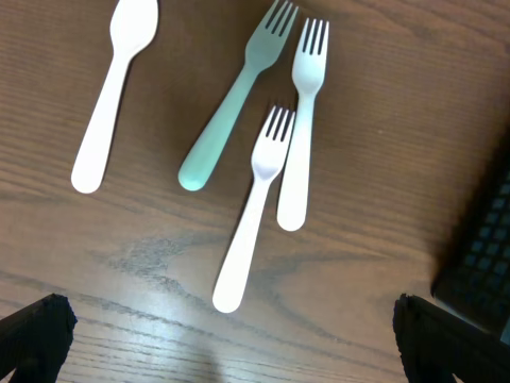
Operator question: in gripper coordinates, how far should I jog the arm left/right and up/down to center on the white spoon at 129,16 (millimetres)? left by 75 millimetres; up by 77 millimetres
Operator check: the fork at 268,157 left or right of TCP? right
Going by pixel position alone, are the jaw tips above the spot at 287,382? yes
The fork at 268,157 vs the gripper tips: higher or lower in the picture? higher
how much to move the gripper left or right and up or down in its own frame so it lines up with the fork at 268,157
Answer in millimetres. right by 30 millimetres; down by 21 millimetres
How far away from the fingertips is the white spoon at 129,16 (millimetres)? approx. 243 millimetres
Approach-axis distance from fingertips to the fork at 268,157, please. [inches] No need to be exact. approx. 7 inches
